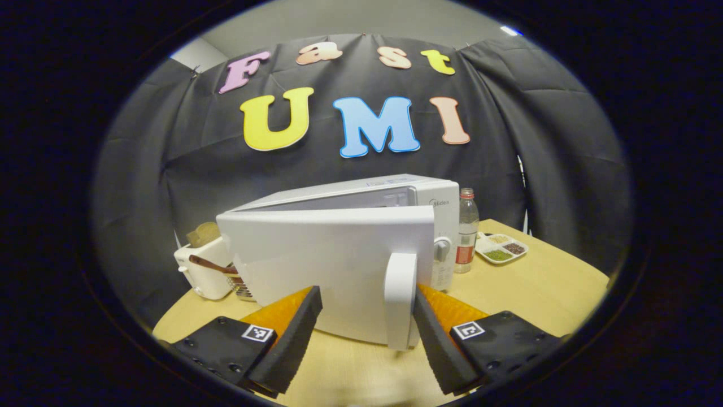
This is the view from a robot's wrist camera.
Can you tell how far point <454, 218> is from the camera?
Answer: About 27.9 centimeters
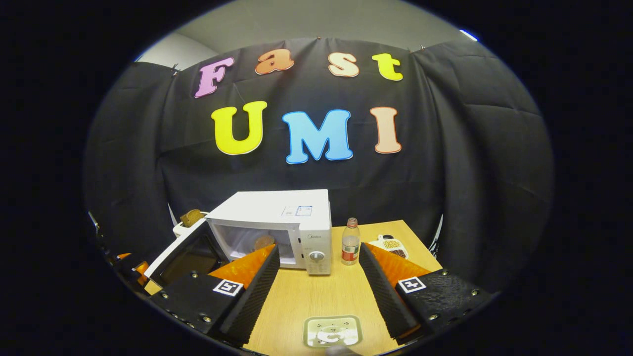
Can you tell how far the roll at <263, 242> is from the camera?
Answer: About 55.4 centimeters
